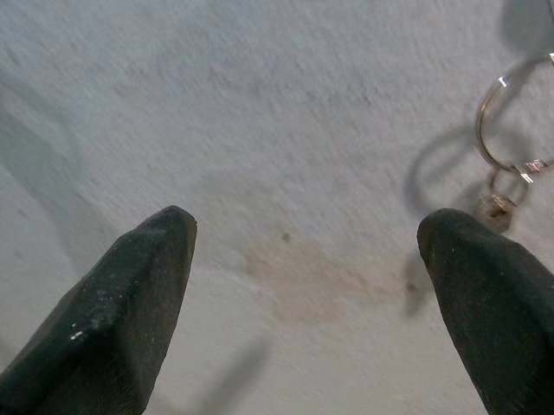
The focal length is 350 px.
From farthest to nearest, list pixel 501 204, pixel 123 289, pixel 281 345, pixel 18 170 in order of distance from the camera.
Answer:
pixel 281 345, pixel 18 170, pixel 501 204, pixel 123 289

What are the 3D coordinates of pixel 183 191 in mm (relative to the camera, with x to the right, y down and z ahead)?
(-39, -5, 148)

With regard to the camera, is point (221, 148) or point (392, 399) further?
point (392, 399)

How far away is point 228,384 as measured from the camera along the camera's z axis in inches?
8.37

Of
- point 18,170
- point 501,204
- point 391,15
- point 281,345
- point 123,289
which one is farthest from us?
point 281,345

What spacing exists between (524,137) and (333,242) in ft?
0.249

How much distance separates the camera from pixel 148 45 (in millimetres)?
119

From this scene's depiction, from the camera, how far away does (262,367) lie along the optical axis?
7.90 inches

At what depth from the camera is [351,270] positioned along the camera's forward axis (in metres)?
0.153

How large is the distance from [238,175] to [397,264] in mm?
76

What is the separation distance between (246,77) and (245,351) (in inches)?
5.81

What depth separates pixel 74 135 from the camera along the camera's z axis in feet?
0.469

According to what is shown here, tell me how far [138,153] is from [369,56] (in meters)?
0.095

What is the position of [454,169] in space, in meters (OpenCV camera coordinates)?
(0.062, -0.012, 0.121)

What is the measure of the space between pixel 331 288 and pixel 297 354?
0.053m

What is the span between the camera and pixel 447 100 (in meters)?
0.111

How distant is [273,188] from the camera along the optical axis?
140 mm

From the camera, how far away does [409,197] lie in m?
0.130

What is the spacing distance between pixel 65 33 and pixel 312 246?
0.401 ft

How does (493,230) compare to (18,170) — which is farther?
(18,170)

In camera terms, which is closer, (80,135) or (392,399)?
(80,135)

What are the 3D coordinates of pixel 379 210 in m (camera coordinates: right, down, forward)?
(0.040, 0.003, 0.136)

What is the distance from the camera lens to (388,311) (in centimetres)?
16.2
